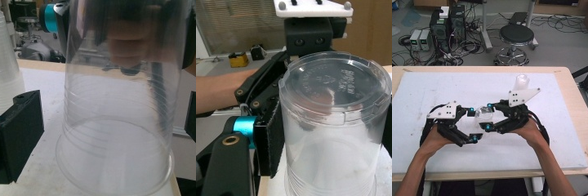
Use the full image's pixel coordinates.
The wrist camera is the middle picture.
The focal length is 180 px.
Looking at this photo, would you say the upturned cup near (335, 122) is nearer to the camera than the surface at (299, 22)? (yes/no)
Yes
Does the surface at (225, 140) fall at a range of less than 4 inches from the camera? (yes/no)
Yes
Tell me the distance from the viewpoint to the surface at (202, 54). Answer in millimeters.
2405 millimeters
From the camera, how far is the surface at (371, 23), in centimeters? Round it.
165 centimeters
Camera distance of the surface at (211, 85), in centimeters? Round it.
36 centimeters
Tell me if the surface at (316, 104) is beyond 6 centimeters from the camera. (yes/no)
Yes
